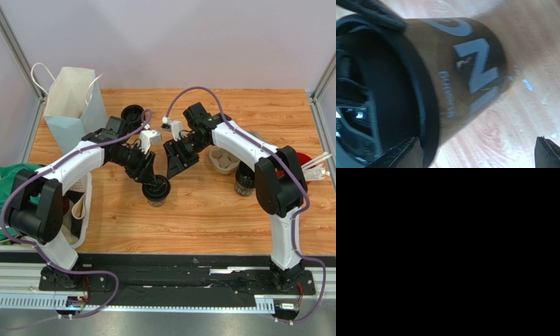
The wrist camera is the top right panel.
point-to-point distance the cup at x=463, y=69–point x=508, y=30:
6.3 cm
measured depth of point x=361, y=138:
17.4 cm
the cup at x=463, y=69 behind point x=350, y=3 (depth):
4.8 cm
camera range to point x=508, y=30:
22.4 cm
